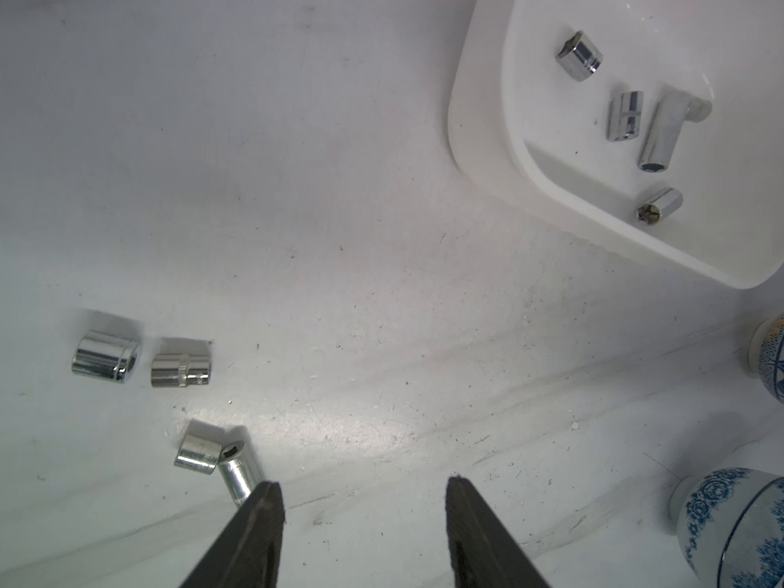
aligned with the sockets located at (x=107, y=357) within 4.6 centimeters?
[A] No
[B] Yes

A

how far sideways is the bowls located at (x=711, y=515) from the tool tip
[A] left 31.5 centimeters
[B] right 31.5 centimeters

B

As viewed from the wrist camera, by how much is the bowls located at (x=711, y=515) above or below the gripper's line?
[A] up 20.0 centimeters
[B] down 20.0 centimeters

B

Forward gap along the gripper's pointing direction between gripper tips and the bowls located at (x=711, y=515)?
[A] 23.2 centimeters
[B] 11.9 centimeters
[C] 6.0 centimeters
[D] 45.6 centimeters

B

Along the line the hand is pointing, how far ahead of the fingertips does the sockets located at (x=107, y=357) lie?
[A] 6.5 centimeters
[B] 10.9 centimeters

A

